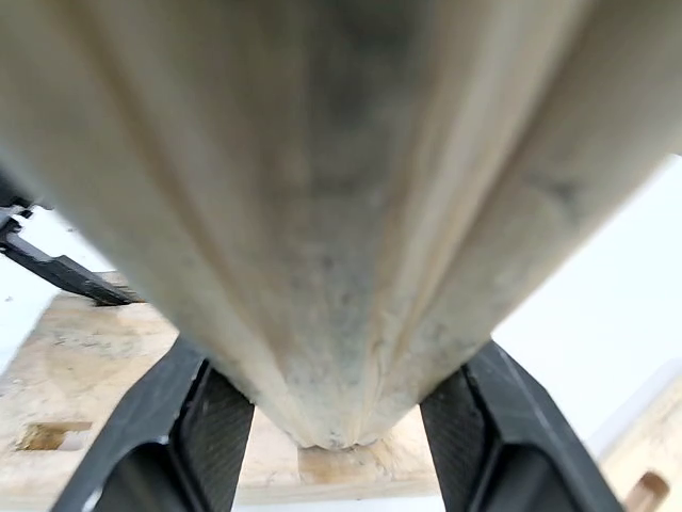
From this vantage point, how far off is the spot at pixel x=637, y=411 in cm? A rough figure will do.
about 14 cm

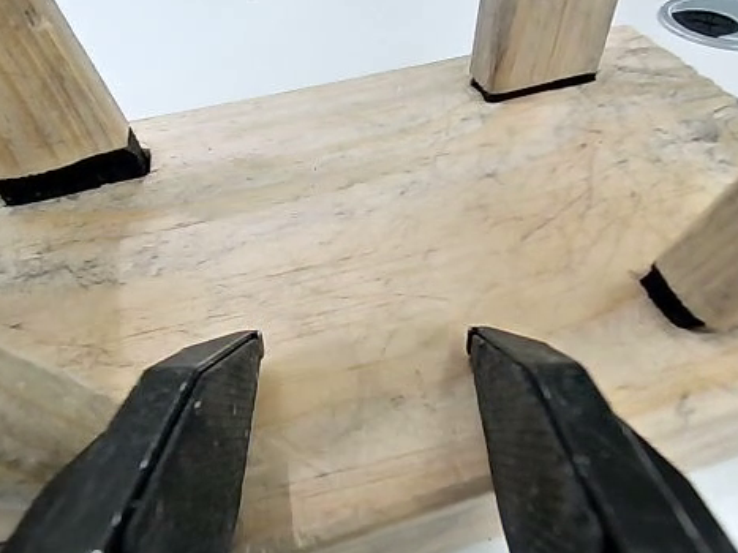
From this vantage point, how far off is the spot at pixel x=193, y=427 in cm? A rough figure will do.
about 6 cm

